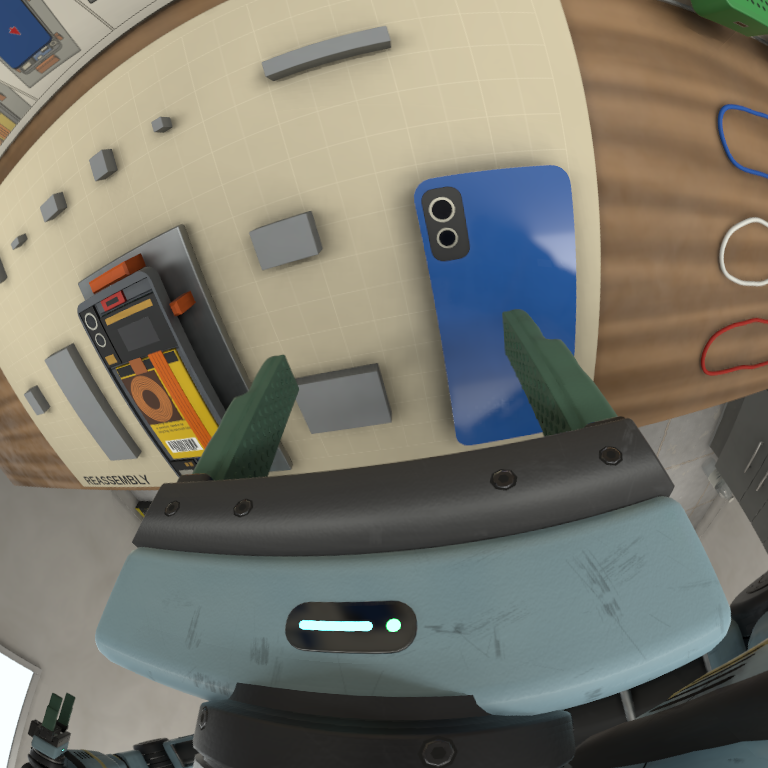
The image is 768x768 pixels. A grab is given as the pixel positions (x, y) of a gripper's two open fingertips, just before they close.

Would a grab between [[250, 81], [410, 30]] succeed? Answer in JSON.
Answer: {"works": true}

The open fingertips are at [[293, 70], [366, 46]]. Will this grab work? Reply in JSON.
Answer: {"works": false, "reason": "too_narrow"}

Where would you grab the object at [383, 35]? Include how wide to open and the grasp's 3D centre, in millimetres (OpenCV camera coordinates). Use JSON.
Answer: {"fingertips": [[321, 28], [336, 81]], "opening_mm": 32, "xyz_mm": [-26, -156, 116]}

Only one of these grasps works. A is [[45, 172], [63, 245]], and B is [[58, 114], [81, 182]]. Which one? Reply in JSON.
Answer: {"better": "A", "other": "misses"}

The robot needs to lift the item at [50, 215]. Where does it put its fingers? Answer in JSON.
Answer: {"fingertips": [[50, 184], [63, 228]]}

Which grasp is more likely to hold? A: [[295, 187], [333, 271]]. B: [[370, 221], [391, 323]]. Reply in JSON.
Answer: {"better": "A", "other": "misses"}

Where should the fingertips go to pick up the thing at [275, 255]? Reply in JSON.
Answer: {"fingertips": [[276, 199], [301, 277]]}

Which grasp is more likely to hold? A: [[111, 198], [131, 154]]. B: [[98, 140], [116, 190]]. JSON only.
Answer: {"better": "B", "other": "slips"}

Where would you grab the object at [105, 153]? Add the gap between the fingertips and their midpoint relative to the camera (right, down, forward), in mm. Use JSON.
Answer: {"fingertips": [[90, 177], [125, 150]], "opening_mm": 35, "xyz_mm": [-167, -132, 140]}

